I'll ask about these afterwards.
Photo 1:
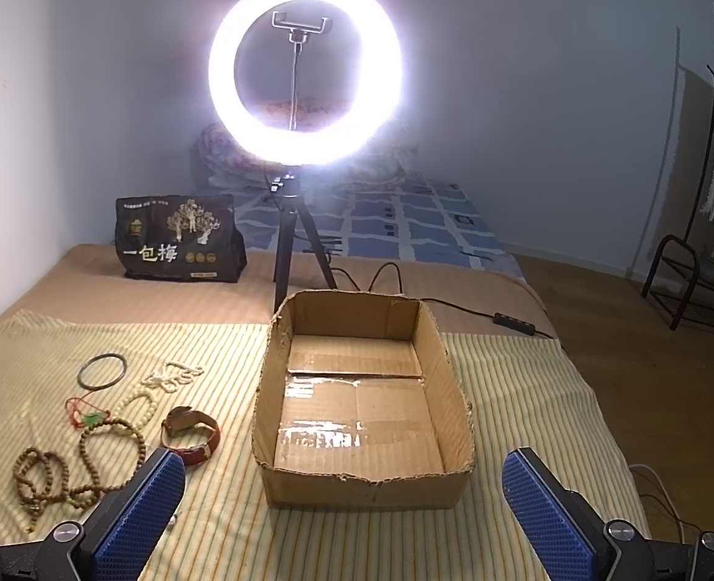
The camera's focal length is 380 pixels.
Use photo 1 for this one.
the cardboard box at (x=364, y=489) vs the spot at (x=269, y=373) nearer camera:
the cardboard box at (x=364, y=489)
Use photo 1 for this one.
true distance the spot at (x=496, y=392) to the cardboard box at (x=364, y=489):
23.0 centimetres
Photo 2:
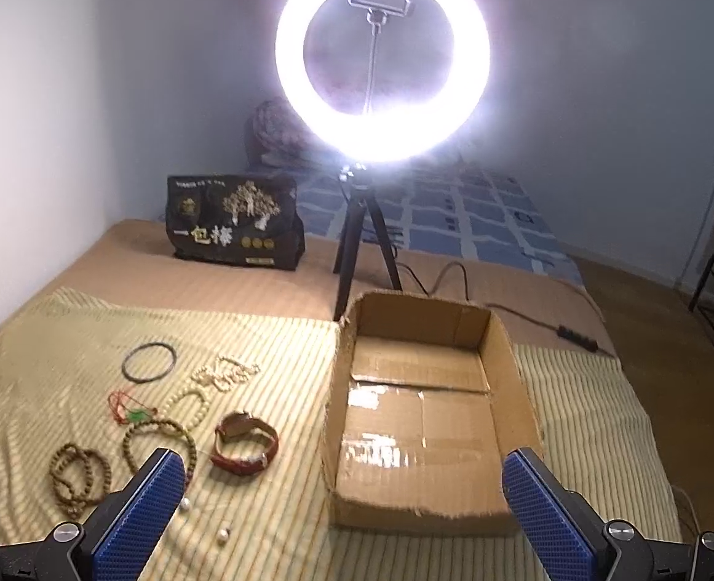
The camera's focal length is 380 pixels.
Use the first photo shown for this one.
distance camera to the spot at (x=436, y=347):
39.7 centimetres
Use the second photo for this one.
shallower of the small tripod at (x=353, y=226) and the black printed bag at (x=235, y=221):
the small tripod
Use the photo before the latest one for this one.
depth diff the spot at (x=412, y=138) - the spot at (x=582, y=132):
-29.7 centimetres
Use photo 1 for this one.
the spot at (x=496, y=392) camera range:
40.6 centimetres
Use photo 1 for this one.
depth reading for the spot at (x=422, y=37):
135.4 centimetres
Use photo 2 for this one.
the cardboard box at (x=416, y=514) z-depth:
21.2 centimetres
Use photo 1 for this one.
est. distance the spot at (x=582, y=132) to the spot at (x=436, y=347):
169.4 centimetres
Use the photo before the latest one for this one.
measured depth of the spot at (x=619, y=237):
168.3 centimetres
